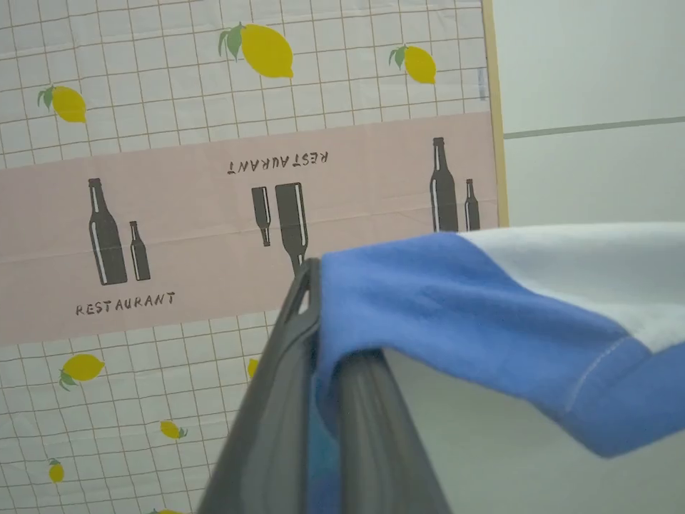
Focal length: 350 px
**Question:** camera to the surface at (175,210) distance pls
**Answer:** roughly 22.5 in

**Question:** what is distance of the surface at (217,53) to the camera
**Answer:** roughly 21.7 in

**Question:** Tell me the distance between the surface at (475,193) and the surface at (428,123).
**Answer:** roughly 6.0 in

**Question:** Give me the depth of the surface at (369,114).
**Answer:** roughly 23.8 in

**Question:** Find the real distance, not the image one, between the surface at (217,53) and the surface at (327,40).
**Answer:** roughly 7.3 in

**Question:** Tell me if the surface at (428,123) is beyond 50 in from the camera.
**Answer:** no

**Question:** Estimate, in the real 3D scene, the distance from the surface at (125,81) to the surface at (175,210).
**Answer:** roughly 8.9 in

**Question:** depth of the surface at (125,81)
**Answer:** roughly 20.9 in

